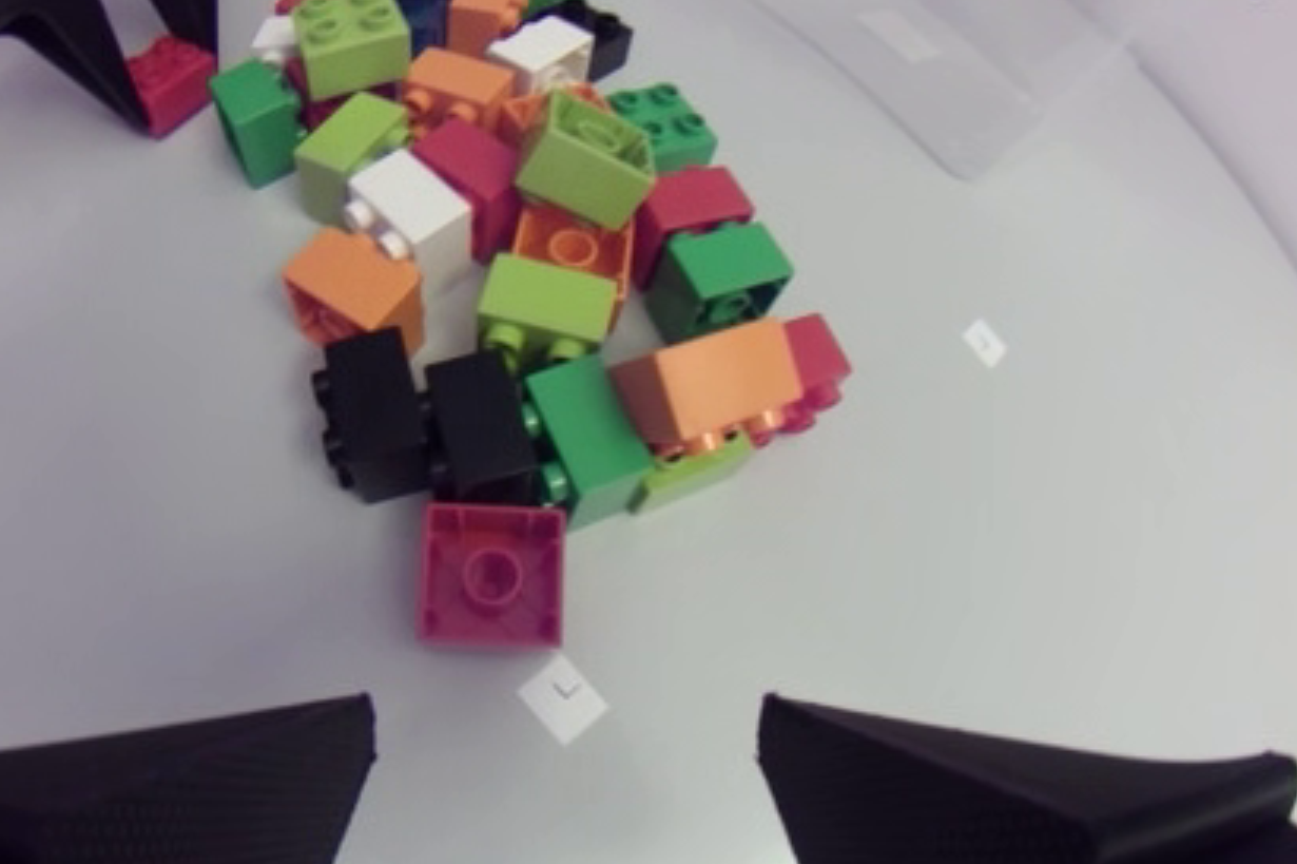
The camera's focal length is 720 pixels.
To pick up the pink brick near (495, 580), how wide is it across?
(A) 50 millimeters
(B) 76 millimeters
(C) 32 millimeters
C

